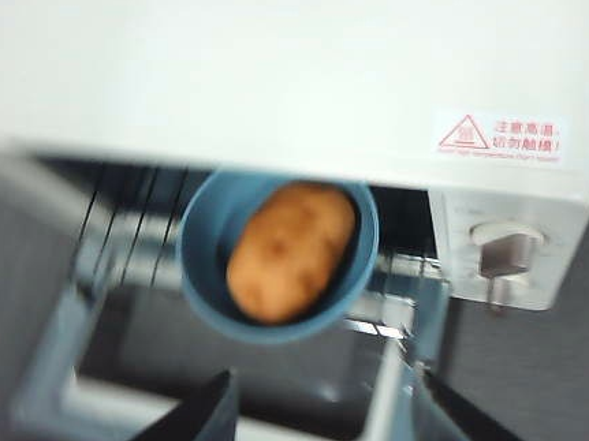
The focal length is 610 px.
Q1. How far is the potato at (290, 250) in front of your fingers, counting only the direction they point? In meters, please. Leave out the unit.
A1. 0.209

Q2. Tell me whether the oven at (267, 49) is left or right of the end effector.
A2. left

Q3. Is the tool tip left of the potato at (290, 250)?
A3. No

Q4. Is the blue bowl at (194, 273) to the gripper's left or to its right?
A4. left

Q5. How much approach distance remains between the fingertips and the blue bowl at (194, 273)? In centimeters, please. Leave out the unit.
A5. 22.3

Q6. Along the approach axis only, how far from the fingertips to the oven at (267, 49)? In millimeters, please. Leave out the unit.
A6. 210

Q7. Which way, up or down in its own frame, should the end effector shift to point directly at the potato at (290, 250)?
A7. down

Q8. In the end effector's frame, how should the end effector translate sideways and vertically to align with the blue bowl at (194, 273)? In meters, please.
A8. left by 0.081, down by 0.064

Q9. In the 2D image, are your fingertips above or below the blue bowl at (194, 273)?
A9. Below

